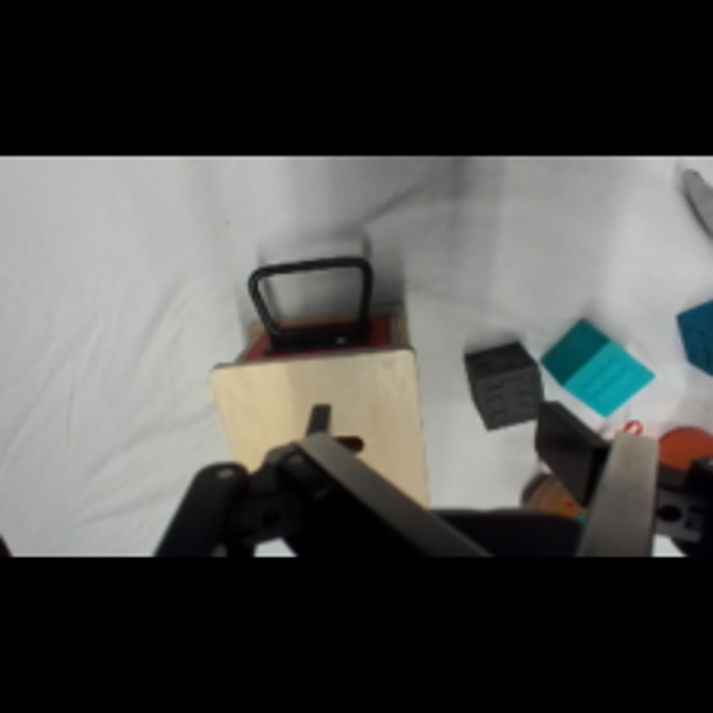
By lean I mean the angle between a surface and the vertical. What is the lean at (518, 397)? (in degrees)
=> 86°.
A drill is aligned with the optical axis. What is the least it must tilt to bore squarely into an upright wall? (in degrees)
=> 67°.
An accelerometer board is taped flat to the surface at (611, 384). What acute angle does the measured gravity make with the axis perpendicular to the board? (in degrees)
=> 3°.
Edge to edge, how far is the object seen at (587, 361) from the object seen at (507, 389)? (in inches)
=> 0.6 inches.
